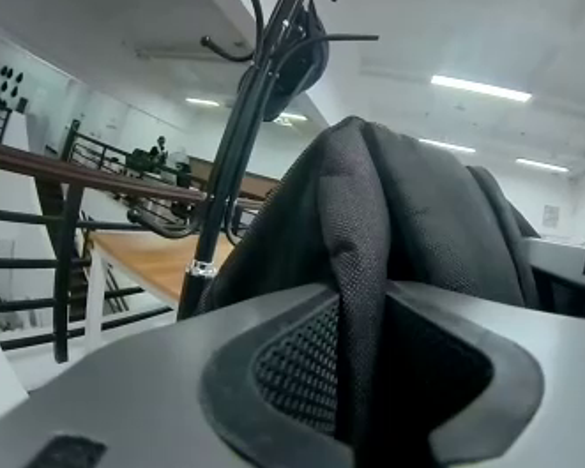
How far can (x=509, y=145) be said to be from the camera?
4272mm

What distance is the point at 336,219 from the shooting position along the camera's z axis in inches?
4.32

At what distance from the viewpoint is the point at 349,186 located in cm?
11.3

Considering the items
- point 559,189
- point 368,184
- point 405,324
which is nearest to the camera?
point 405,324

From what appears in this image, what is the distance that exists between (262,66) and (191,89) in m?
6.750

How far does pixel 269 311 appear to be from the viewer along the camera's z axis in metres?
0.093

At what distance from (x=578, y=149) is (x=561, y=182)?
1034 mm

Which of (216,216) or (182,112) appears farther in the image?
(182,112)

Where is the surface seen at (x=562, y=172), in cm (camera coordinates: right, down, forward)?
(620.5, -99.3, 413.6)

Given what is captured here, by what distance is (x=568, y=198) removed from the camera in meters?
4.233

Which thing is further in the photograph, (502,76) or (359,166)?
(502,76)

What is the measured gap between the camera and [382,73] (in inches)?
145.73

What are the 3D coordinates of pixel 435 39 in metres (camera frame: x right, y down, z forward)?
(1.788, -2.468, 2.475)

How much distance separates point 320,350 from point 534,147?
6612 millimetres

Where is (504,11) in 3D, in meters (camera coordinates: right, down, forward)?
(2.203, -2.282, 1.566)

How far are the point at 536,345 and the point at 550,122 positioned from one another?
5.720 metres

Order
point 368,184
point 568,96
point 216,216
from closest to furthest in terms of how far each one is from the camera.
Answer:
point 368,184
point 216,216
point 568,96

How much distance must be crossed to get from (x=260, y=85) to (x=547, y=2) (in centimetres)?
330.1

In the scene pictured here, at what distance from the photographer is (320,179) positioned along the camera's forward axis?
116mm

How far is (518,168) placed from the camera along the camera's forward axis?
461.9cm

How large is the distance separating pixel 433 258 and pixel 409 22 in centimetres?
364.7

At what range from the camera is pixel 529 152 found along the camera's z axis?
4173 millimetres
